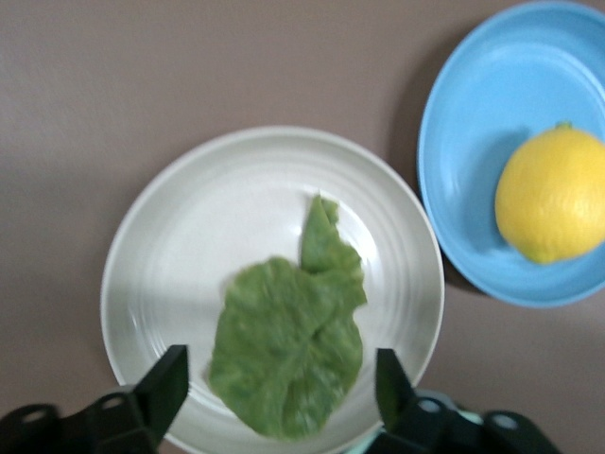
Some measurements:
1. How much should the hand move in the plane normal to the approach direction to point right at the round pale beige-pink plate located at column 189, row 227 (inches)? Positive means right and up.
(-2.2, 2.4)
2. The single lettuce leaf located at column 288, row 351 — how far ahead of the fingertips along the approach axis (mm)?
56
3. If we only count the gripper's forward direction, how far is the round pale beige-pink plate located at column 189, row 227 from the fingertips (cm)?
4.8
